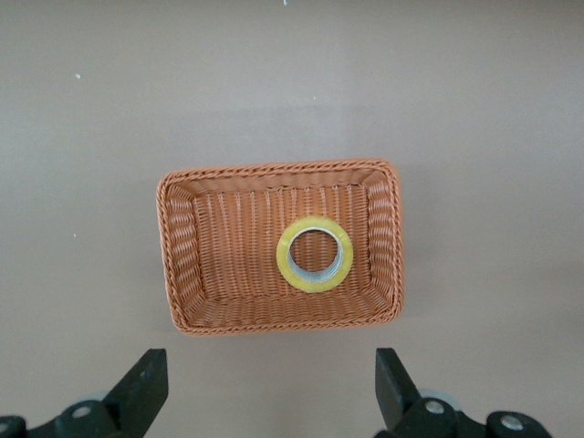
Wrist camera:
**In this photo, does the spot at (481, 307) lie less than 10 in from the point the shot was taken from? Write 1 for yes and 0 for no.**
0

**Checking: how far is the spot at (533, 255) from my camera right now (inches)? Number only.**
22.6

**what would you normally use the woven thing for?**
holding or storing small items

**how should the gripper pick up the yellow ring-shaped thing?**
pinch it gently across the ring's wall

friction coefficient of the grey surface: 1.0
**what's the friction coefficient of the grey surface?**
it's 1.0

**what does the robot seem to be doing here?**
it seems to be putting something into a container or taking it out.

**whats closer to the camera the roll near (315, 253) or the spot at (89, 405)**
spot at (89, 405)

